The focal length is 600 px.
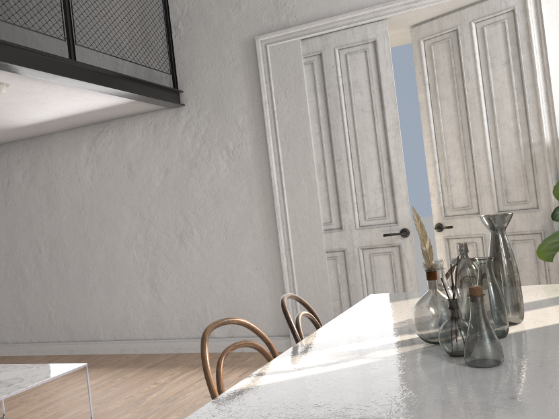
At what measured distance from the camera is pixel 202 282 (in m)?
5.88

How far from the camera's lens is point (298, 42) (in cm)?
541

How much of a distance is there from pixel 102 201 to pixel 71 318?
4.51ft

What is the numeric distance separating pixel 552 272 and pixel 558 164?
0.84 m

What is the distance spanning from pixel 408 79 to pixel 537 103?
41156mm

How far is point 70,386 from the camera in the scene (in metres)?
5.09

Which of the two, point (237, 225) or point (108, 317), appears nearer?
point (237, 225)

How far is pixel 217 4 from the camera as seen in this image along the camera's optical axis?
5711mm

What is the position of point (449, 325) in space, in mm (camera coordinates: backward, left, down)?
(-1740, -490, 336)

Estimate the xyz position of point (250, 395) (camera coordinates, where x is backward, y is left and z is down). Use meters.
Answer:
(-1.58, 0.08, 0.49)

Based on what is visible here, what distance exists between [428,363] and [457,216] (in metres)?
3.75

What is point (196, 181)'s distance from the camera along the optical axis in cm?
586

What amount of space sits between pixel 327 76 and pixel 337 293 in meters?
1.95

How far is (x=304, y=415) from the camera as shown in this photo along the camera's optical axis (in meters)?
1.38

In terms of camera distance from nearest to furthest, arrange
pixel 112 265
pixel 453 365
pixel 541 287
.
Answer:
pixel 453 365 → pixel 541 287 → pixel 112 265

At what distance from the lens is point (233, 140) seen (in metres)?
5.70

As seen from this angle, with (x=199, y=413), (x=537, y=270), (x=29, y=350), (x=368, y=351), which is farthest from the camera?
(x=29, y=350)

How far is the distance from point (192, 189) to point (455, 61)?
2.70 metres

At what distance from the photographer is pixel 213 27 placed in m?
5.73

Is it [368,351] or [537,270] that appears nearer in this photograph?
[368,351]

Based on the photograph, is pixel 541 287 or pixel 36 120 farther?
pixel 36 120

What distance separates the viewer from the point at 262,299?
18.5 ft

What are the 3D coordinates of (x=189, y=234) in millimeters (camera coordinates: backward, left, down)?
(-5911, 898, 248)
